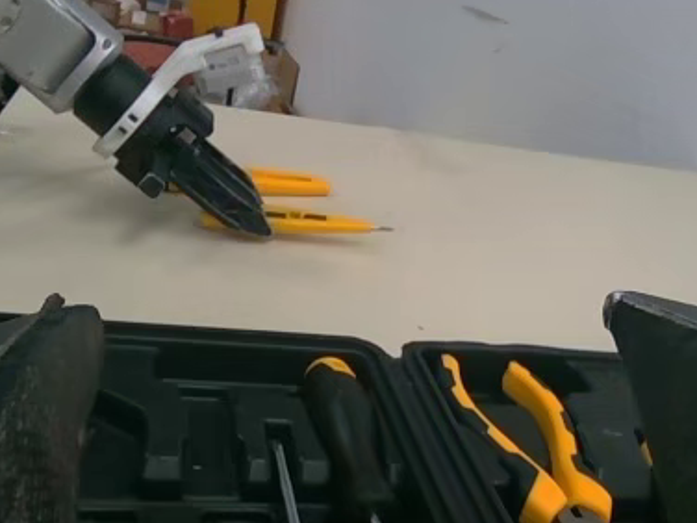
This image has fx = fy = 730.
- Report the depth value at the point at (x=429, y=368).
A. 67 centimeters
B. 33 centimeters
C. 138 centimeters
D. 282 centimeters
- B
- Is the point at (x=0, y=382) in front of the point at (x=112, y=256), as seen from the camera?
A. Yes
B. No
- A
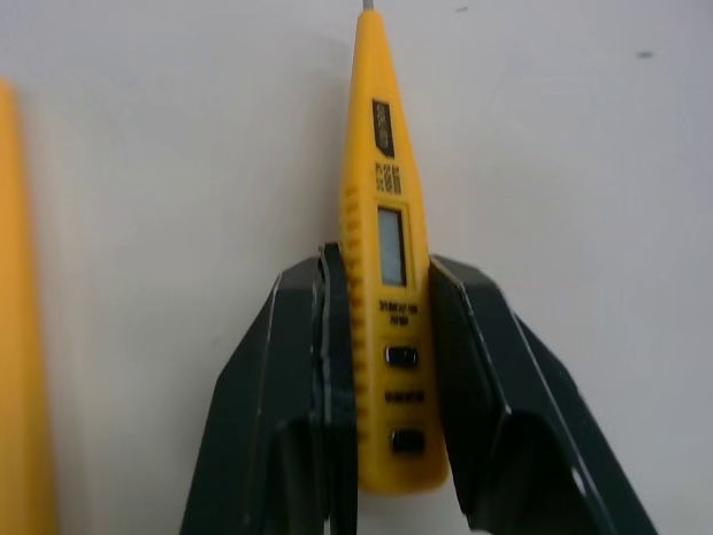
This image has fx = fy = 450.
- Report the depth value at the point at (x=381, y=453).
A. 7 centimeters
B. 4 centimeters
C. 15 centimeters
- A
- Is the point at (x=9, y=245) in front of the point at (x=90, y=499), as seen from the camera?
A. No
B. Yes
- A
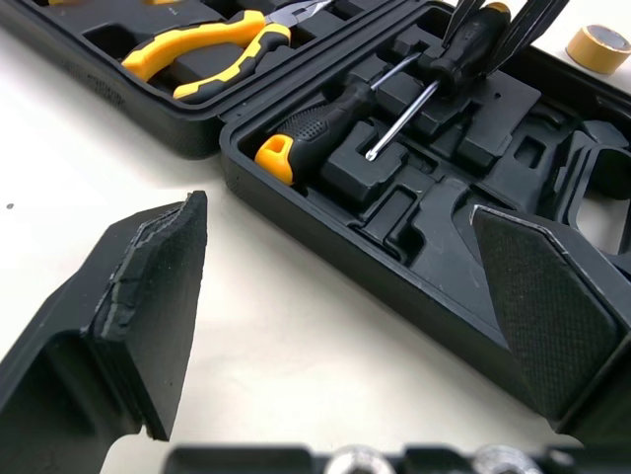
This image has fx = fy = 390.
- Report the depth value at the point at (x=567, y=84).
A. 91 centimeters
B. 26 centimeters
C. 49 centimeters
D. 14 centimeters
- B
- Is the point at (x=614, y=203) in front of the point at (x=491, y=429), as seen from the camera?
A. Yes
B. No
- B
